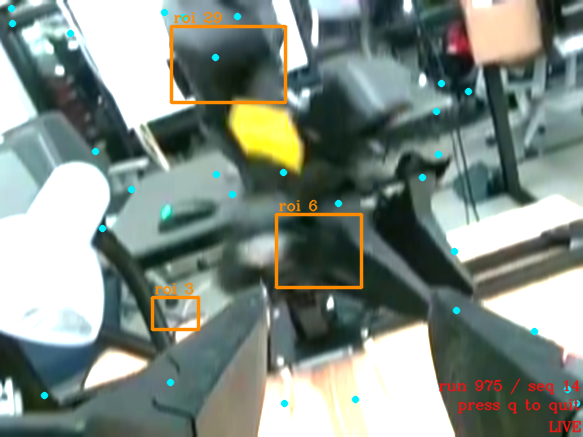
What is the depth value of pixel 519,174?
2.83 m
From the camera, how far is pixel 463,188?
2.79 m
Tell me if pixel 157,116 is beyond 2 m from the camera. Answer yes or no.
yes
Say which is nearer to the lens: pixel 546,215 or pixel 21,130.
pixel 546,215
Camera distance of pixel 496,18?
2.04 m
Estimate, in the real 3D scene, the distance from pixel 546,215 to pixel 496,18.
1.61 m
